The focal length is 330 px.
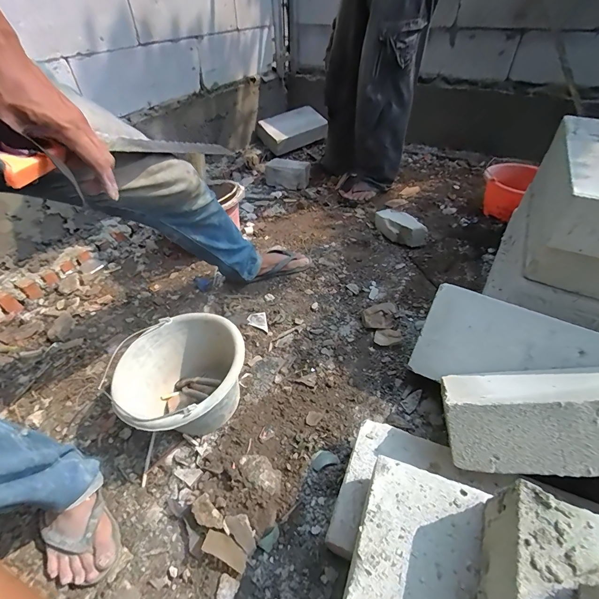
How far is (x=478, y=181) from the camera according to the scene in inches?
57.58

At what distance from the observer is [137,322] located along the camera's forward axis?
0.977 m

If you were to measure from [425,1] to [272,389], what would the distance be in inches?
44.80

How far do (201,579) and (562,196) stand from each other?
906 millimetres

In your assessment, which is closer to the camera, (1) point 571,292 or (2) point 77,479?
(2) point 77,479

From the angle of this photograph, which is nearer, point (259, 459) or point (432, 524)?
point (432, 524)

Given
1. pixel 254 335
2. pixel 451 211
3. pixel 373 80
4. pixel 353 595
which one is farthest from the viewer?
pixel 451 211

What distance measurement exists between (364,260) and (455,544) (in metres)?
0.833

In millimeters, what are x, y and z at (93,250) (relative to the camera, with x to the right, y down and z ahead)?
(-750, -177, 1213)

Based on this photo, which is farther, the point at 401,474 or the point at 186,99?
the point at 186,99

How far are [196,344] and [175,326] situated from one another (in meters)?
0.061

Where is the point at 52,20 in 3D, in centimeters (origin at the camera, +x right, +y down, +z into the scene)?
(-73.1, -82.6, 98.7)

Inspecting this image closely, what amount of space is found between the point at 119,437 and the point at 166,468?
0.145 meters

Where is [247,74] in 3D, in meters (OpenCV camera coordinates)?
(-0.257, -1.115, 1.649)

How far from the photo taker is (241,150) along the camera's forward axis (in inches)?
69.50

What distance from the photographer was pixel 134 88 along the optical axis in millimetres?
1229

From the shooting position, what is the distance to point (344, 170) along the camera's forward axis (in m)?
1.507

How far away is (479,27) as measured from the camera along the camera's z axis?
53.86 inches

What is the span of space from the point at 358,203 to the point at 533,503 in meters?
1.237

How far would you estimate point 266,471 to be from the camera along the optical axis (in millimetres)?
622

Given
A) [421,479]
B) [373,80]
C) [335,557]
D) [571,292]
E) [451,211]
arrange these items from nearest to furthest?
1. [421,479]
2. [335,557]
3. [571,292]
4. [373,80]
5. [451,211]

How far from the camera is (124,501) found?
2.097 feet

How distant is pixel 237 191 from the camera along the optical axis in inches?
42.21
